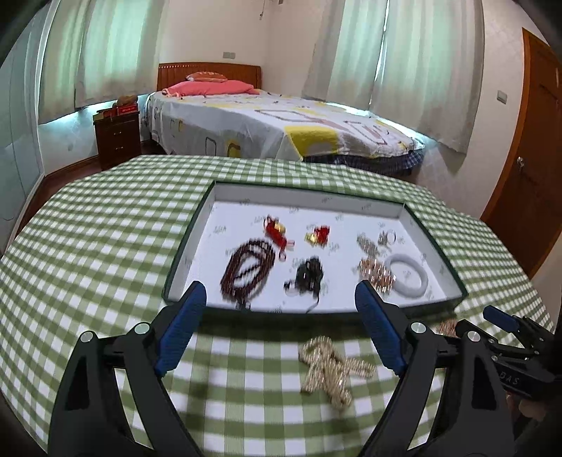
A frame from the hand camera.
- Find the depth of the spot at pixel (144, 276). Reply in plain English.
- That's 0.197 m.
- Kindly provide the distance between the spot at pixel (300, 283) and the spot at pixel (176, 394). Reply in plain English.
- Estimated: 0.158 m.
- Say how far the spot at pixel (402, 231) is from the spot at pixel (376, 141). Reply in plain English.
- Roughly 0.791 m.
- In the actual world, the spot at pixel (144, 276) is how far from the spot at pixel (411, 346)? Reply in plain English.
- Roughly 0.240 m in a straight line.
- What distance is the spot at pixel (176, 394) from the camera at? Reply in plain English.
- I'd estimate 0.113 m.
